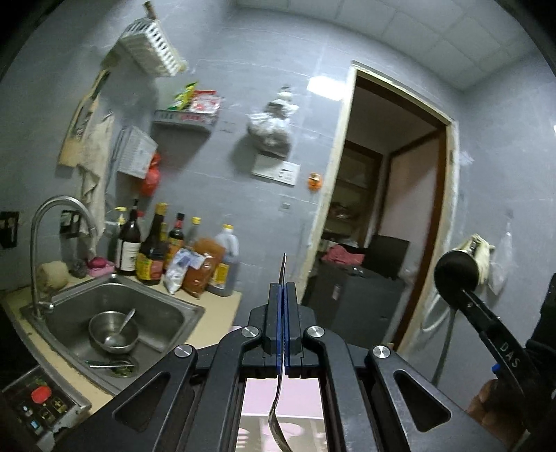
The spot at pixel [336, 287] — depth? (Unit: feet) Round it. Answer: 4 feet
How much further from the camera does the spot at pixel [392, 218] appear to be than the spot at pixel [286, 299]? (Unit: feet) Round it. Answer: 5 feet
The spot at pixel [350, 271] — depth? (Unit: feet) Round it. Answer: 5 feet
Which one is less deep in the scene, the spot at pixel [418, 247] or the spot at pixel [223, 231]? Answer: the spot at pixel [223, 231]
Find the distance between the spot at pixel [286, 299] and the spot at pixel [418, 247]. (Unit: feet) Round it. Answer: 5 feet
Determine the distance from the spot at pixel [392, 218] to the spot at pixel [236, 64]. (Unit: feet) Round it. Answer: 6 feet
